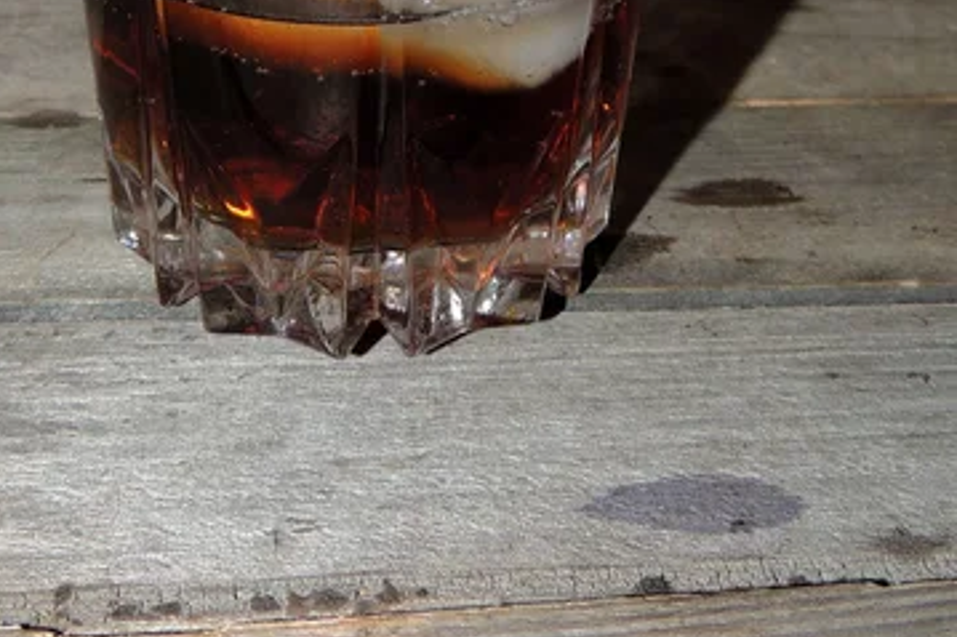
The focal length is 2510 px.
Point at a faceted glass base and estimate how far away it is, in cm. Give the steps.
Pixel: (366, 278)
Edge pixels: (126, 246), (579, 267)
Apparent size = √((579 - 126)² + (267 - 246)²) = 453 px
Physical size ≈ 6.3 cm
Distance = focal length × physical size / apparent size = 2510 × 6.3 / 453 = 34.9 cm
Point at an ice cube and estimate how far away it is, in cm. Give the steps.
Pixel: (502, 41)
Edge pixels: (406, 59), (587, 22)
Apparent size = √((587 - 406)² + (59 - 22)²) = 185 px
Physical size ≈ 2.4 cm
Distance = focal length × physical size / apparent size = 2510 × 2.4 / 185 = 32.6 cm
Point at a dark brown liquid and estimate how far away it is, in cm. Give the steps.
Pixel: (358, 35)
Edge pixels: (91, 41), (635, 25)
Apparent size = √((635 - 91)² + (41 - 25)²) = 544 px
Physical size ≈ 7.3 cm
Distance = focal length × physical size / apparent size = 2510 × 7.3 / 544 = 33.7 cm
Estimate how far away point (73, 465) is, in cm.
32.3
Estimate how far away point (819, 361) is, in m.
0.347
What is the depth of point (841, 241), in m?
0.377
